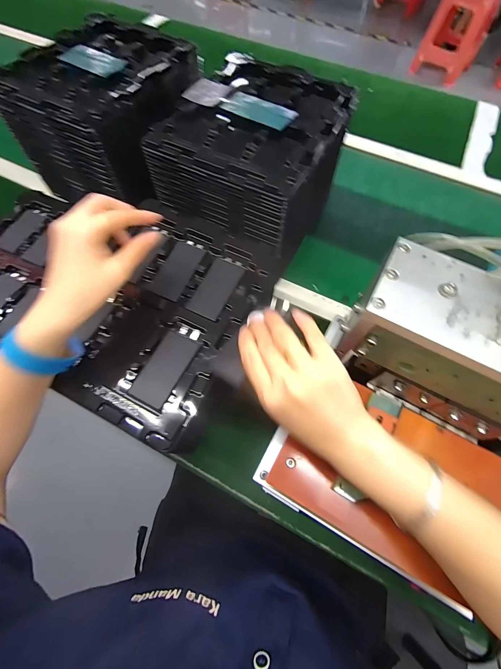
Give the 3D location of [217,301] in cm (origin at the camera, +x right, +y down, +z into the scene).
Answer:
(-4.1, -4.1, 35.1)

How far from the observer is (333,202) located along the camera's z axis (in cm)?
60.6

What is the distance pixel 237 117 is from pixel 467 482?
0.52 meters

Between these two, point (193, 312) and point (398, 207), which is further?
point (398, 207)

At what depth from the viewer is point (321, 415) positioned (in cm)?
21.7

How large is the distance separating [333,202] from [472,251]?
43.6cm

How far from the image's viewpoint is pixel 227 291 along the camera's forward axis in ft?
1.17

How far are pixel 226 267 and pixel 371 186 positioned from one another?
0.43 m

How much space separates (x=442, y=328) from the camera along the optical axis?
0.671ft

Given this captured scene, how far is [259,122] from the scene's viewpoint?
396mm

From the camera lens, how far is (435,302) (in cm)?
21.4

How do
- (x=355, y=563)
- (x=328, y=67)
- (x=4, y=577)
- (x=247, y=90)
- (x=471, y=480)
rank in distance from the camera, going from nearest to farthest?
(x=4, y=577)
(x=471, y=480)
(x=355, y=563)
(x=247, y=90)
(x=328, y=67)

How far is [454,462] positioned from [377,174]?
1.903 ft

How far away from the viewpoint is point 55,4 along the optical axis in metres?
0.89

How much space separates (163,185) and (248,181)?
5.99 inches

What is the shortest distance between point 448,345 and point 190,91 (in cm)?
47.7

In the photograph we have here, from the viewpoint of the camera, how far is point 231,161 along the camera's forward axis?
359 mm

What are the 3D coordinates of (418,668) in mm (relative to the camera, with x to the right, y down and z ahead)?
(489, 967, 831)

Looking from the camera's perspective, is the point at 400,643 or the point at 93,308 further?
the point at 400,643

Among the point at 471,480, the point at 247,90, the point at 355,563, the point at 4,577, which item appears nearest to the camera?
the point at 4,577

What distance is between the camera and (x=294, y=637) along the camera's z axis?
0.23 meters

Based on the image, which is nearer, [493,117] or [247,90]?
[247,90]

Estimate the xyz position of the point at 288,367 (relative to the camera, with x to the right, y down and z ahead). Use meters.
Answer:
(0.029, 0.026, 0.223)
